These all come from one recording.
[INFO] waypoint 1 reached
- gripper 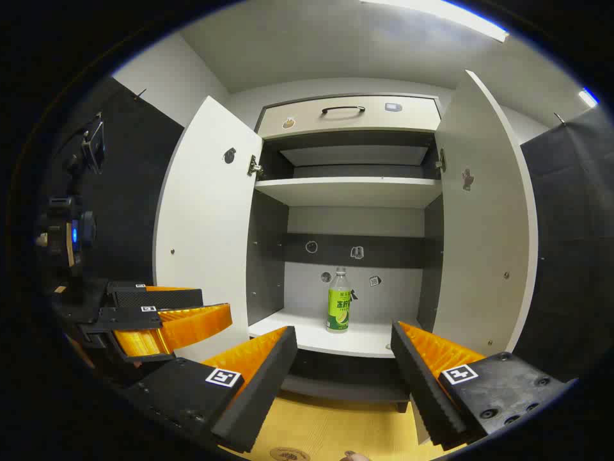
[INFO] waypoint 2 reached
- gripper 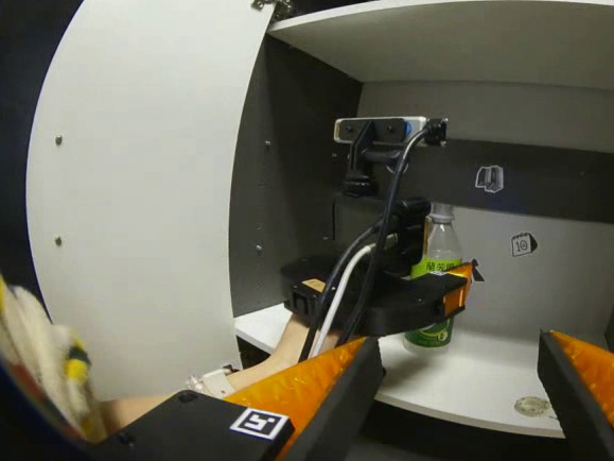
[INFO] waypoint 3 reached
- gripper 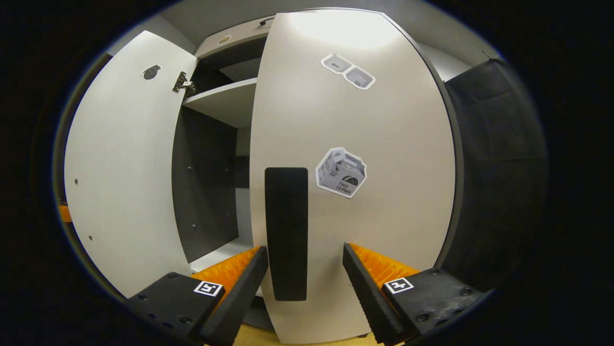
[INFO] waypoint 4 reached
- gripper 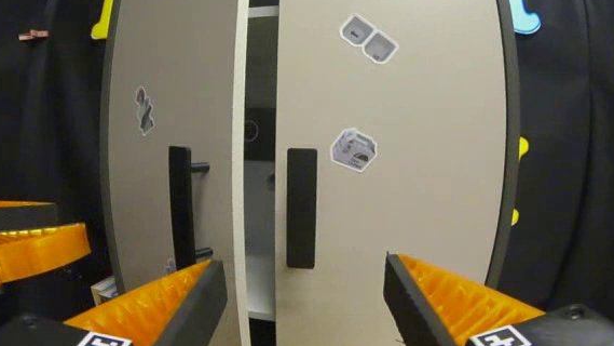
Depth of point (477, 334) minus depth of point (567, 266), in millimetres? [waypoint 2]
~64 millimetres

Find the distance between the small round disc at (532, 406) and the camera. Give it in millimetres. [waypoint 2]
~260 millimetres

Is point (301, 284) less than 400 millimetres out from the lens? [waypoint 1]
nope

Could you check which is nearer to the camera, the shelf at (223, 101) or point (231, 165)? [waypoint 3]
the shelf at (223, 101)

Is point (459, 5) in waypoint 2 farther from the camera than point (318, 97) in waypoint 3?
yep

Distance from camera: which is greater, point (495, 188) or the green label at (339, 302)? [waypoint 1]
the green label at (339, 302)

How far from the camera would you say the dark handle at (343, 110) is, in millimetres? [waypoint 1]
~463 millimetres

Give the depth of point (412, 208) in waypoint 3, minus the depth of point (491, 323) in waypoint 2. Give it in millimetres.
-336 millimetres

